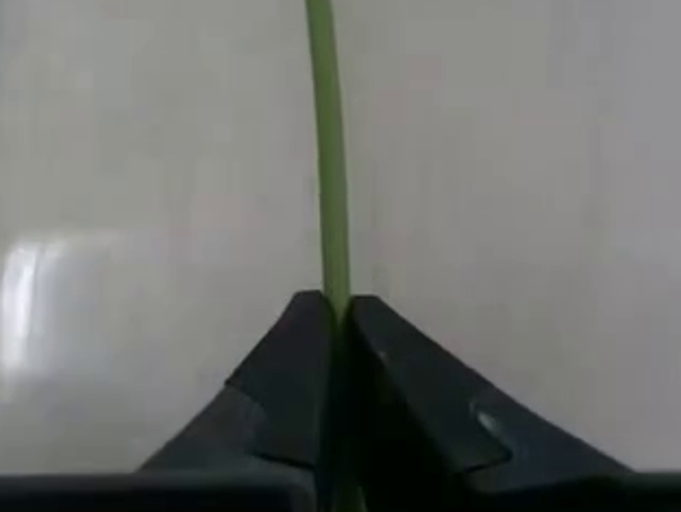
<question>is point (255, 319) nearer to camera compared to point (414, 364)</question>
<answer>No</answer>
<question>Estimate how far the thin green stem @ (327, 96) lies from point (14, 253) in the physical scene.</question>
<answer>0.066 metres</answer>
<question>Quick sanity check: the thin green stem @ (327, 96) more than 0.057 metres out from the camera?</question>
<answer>Yes</answer>
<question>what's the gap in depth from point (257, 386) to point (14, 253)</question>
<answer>0.049 metres</answer>
